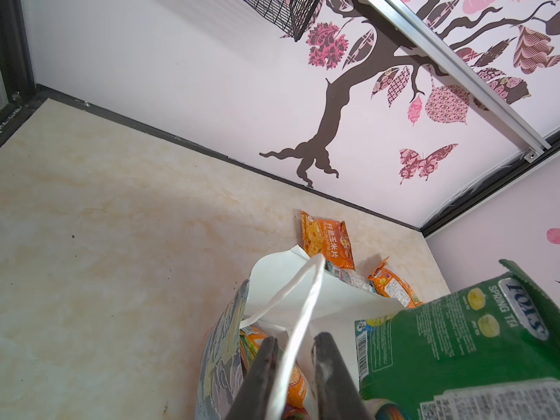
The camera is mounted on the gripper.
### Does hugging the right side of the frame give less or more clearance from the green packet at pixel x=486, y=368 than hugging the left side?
less

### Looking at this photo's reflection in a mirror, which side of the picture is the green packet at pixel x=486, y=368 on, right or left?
left

